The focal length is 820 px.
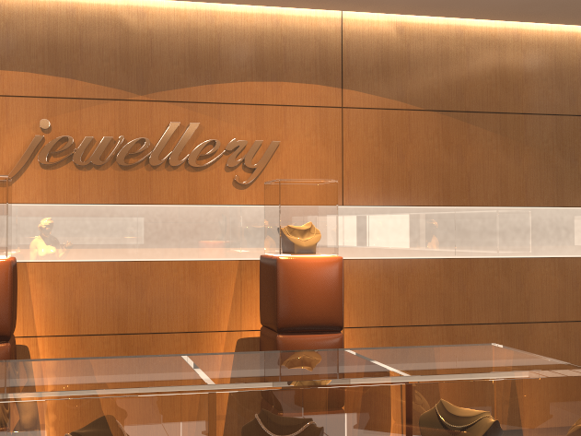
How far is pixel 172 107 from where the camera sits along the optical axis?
5.86 metres

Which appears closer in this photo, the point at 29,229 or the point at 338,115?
the point at 29,229

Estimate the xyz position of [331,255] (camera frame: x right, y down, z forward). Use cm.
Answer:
(27, 25, 536)

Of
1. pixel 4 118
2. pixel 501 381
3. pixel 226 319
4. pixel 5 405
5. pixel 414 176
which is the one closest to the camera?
pixel 5 405

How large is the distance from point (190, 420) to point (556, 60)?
5.34 m

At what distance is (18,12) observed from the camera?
219 inches

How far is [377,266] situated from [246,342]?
1156 mm

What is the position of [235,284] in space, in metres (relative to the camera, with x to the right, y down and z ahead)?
(-0.41, 0.48, 5.97)

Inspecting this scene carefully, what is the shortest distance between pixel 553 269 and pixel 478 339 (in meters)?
0.86

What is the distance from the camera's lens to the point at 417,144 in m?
6.38

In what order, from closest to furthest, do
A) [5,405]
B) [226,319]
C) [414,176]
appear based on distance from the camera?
[5,405], [226,319], [414,176]

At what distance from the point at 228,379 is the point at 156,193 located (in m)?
3.50

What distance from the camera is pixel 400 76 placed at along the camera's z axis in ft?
20.8

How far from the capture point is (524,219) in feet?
21.8

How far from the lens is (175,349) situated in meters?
5.84

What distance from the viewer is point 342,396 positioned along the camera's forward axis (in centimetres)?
250

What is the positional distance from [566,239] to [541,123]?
96 centimetres

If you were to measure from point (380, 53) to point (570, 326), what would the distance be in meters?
2.67

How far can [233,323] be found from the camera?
5964 millimetres

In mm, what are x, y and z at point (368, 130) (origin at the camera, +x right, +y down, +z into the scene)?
(596, -670, 6276)

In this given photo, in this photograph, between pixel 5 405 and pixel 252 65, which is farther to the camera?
pixel 252 65

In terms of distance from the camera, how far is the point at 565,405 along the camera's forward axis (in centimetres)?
271

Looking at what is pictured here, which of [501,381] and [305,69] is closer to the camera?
[501,381]
